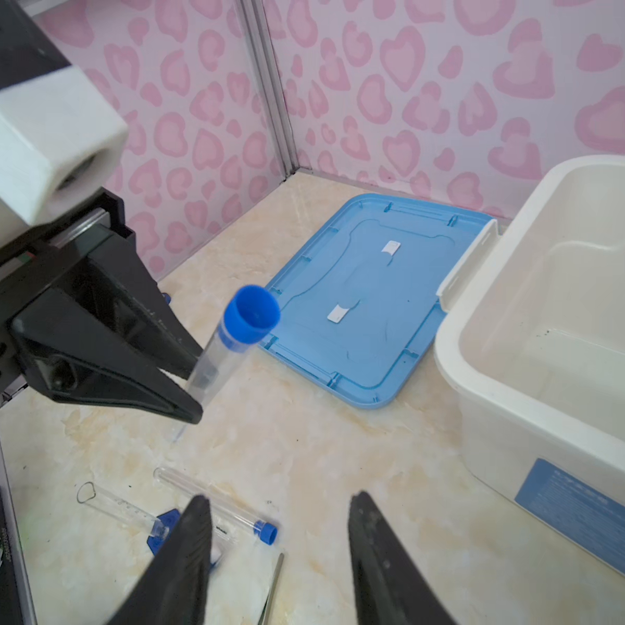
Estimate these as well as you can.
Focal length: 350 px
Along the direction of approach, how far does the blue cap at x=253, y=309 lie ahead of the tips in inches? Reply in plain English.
Around 1.5 inches to go.
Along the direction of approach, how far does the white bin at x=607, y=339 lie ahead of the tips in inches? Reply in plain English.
Around 9.1 inches to go.
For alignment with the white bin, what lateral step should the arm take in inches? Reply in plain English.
Something like 13.0 inches right.
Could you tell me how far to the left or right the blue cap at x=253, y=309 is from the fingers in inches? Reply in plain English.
Approximately 0.2 inches left.
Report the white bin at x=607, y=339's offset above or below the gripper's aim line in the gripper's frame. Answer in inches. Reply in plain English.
It's 3.5 inches down.
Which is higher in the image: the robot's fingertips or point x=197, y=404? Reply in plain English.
In the image, point x=197, y=404 appears higher than the robot's fingertips.
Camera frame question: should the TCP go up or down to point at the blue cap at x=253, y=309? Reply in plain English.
Nudge it up.
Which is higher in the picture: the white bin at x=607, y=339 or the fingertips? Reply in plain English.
In the picture, the white bin at x=607, y=339 appears higher than the fingertips.
